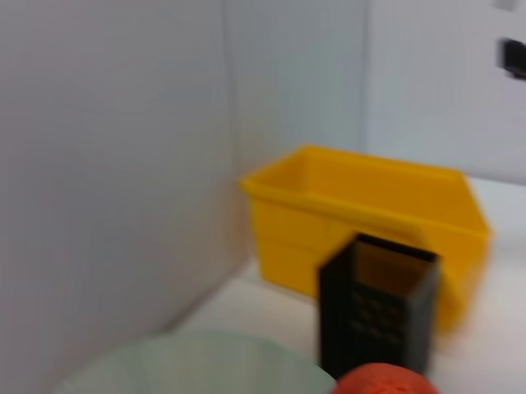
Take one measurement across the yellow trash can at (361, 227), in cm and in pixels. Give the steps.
True span ≈ 23.5 cm
Edges: (250, 199), (484, 258)
Span in the image = √((484 - 250)² + (258 - 199)²) = 241 px
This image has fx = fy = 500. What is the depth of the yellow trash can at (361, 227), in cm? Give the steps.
Depth = focal length · true span / span in the image = 500 · 23.5 / 241 = 48.8 cm
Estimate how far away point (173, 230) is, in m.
0.464
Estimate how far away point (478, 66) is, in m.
0.753
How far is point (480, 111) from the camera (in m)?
0.775
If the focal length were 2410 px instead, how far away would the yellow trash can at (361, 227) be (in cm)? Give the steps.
Depth = focal length · true span / span in the image = 2410 · 23.5 / 241 = 235.0 cm
